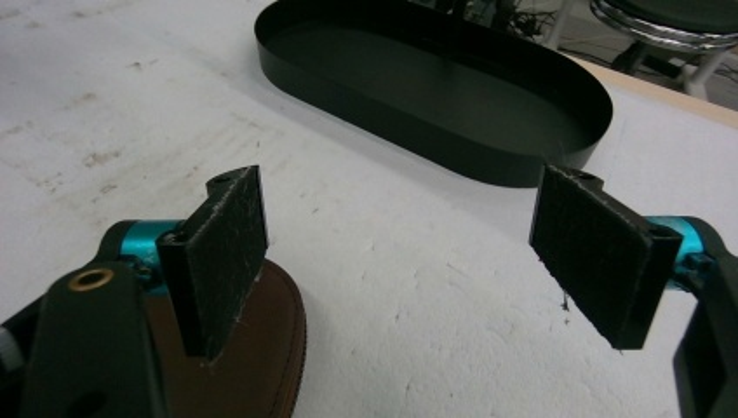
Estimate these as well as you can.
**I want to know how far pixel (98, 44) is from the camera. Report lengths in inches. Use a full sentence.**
From where the picture was taken, pixel (98, 44) is about 13.2 inches away.

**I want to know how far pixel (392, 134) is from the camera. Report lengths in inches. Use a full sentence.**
From where the picture was taken, pixel (392, 134) is about 10.5 inches away.

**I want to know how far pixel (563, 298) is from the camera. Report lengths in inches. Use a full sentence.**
From where the picture was taken, pixel (563, 298) is about 7.9 inches away.

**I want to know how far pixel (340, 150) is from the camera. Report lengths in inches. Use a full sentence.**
From where the picture was taken, pixel (340, 150) is about 10.4 inches away.

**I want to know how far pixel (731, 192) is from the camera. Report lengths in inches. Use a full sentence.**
From where the picture was taken, pixel (731, 192) is about 10.4 inches away.

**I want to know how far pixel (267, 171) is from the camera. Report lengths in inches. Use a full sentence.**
From where the picture was taken, pixel (267, 171) is about 9.7 inches away.

